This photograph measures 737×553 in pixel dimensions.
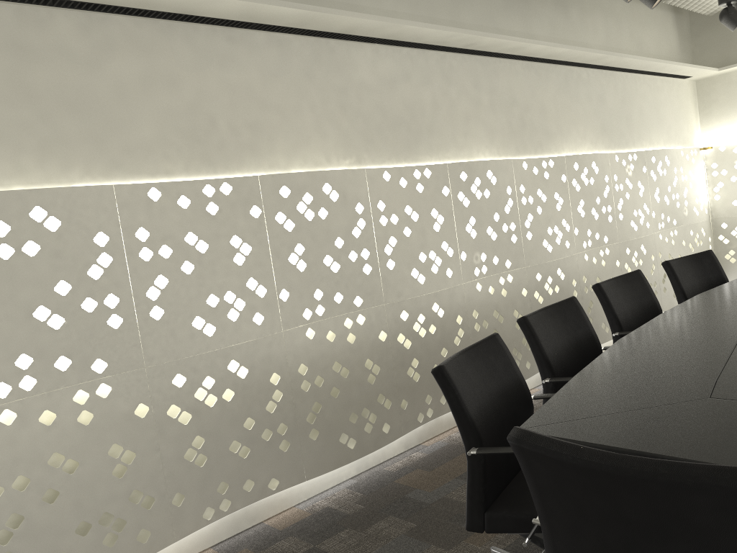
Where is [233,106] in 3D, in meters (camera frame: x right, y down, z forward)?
(-0.55, -0.70, 2.62)

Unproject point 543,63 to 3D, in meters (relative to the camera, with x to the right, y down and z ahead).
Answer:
(1.13, -1.39, 4.15)

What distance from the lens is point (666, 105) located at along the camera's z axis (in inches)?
213

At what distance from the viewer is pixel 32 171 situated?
6.90ft

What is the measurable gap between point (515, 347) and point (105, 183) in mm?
2442

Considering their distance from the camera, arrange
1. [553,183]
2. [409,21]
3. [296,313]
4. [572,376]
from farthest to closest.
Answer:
[553,183]
[409,21]
[296,313]
[572,376]

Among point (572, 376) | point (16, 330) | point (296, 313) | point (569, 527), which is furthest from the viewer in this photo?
point (296, 313)

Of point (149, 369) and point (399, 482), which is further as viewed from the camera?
point (399, 482)

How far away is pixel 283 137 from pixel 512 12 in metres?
2.02

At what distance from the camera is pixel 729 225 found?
5708 mm

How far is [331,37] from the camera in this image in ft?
9.68

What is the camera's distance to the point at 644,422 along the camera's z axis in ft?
4.36

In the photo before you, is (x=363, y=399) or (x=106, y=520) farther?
(x=363, y=399)

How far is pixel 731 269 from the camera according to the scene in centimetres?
578

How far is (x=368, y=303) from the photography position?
9.87 feet

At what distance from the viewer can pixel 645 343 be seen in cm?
199

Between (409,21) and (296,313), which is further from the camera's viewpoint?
(409,21)

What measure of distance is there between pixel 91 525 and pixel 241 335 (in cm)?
83

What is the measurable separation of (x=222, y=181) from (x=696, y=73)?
4691 mm

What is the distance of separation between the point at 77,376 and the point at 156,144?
886 millimetres

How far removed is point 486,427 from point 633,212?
3.62 metres

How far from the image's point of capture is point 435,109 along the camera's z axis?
11.3 feet

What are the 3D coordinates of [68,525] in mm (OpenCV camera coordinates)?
(-974, 810, 2074)
